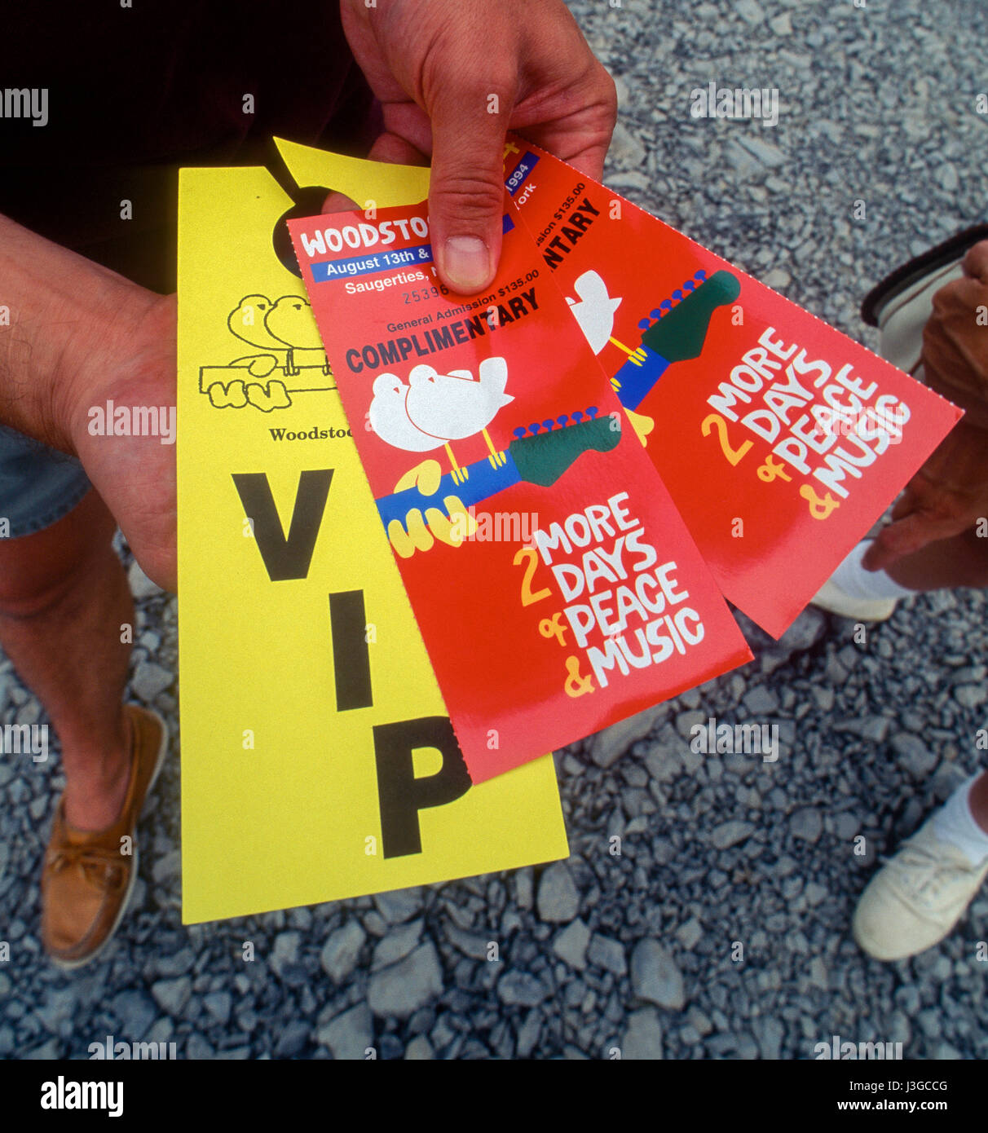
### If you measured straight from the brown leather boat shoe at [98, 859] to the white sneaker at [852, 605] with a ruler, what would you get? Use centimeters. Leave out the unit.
81.1

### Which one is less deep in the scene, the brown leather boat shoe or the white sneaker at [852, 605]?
brown leather boat shoe

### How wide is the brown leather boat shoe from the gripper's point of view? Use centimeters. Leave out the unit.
8.7

